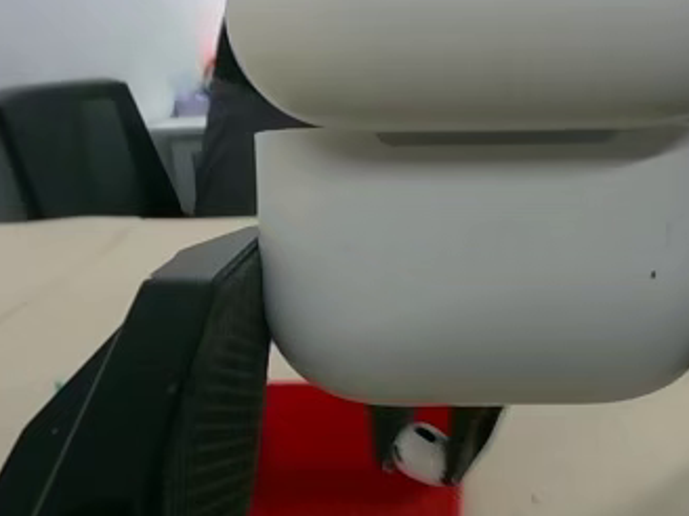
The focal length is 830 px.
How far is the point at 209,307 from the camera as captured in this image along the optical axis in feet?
0.258

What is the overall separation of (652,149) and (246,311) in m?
0.044

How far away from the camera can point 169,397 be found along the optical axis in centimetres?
6.8

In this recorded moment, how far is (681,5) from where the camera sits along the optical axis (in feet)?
0.227

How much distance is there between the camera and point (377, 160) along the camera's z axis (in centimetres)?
8.5

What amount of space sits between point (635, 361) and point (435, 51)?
0.037 meters

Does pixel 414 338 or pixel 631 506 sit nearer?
pixel 414 338

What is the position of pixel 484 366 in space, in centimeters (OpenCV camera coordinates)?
(1.5, 1.1, 8.5)

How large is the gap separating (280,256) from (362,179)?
12 millimetres

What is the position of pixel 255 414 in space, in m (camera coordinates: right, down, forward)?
(-0.009, 0.016, 0.087)

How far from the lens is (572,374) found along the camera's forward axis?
0.084 metres

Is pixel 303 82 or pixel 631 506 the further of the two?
pixel 631 506

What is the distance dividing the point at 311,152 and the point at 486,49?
0.074 feet

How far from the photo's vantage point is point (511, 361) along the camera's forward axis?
8.5 centimetres

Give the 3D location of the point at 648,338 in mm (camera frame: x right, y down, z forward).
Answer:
(31, 8, 81)

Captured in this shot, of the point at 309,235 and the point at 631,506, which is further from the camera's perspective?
the point at 631,506

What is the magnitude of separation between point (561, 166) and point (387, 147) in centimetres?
1.8

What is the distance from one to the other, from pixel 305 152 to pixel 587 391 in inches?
1.52

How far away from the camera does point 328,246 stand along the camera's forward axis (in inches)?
3.39

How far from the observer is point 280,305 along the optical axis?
9.0 cm

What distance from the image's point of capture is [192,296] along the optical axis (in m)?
0.081
